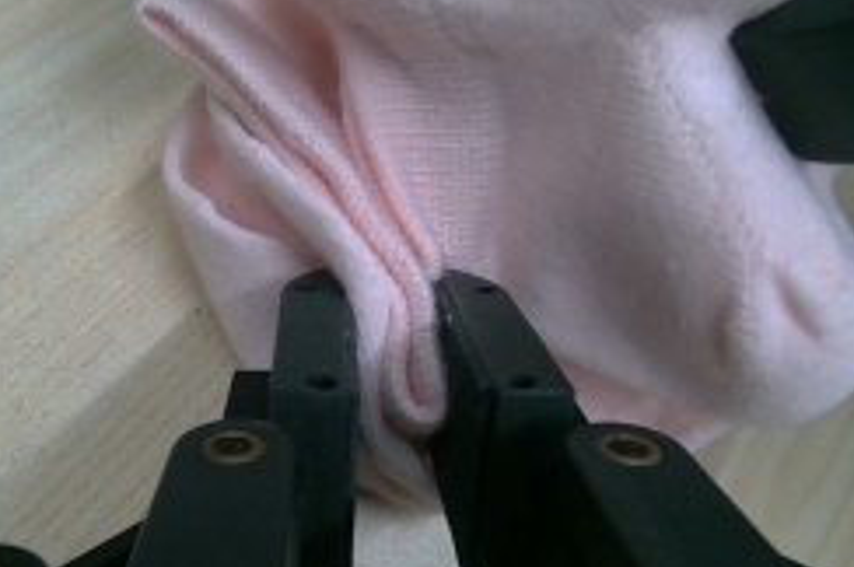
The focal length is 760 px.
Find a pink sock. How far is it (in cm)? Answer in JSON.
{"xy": [572, 141], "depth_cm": 7.8}
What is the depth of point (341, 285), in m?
0.084
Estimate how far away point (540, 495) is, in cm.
6.8
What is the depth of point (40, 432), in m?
0.100
